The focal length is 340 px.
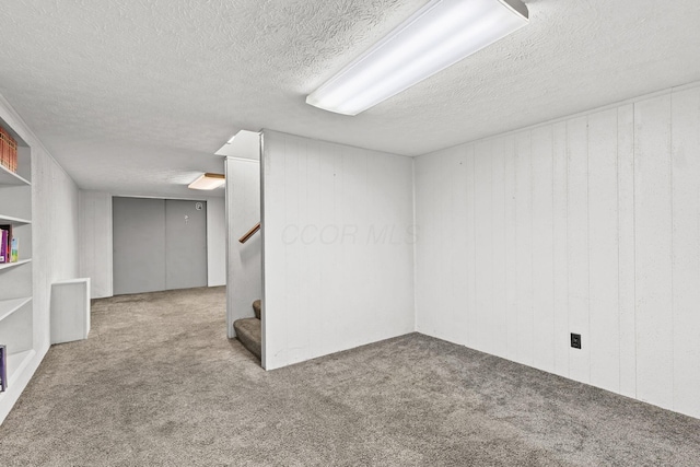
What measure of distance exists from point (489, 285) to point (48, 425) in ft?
11.6

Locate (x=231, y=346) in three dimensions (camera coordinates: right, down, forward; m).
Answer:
(-1.28, 1.21, 3.64)

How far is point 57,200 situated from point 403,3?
4807 millimetres

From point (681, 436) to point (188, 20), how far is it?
3377 mm

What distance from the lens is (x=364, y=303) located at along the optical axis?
3676 mm

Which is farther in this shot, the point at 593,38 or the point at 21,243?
the point at 21,243

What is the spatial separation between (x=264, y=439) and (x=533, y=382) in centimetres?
208

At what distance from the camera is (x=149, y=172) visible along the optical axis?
4.84 m

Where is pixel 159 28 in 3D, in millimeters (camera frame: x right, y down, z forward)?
(-855, -916, 1517)

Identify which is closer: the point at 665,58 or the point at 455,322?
the point at 665,58

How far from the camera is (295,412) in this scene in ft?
7.41

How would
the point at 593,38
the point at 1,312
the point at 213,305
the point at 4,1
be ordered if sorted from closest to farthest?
the point at 4,1
the point at 593,38
the point at 1,312
the point at 213,305

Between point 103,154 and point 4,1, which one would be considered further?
point 103,154

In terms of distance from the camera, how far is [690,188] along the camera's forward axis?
7.11ft

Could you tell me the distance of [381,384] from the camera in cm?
267

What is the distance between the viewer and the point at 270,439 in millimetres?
1971

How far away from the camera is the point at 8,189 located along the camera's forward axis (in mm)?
2807

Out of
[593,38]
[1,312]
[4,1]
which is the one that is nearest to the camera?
[4,1]

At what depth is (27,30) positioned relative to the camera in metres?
1.50

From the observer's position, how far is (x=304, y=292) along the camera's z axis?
128 inches

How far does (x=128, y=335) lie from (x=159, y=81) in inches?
133

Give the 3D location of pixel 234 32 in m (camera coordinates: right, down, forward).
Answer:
(-0.53, -0.93, 1.56)

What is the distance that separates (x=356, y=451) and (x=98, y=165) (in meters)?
4.67
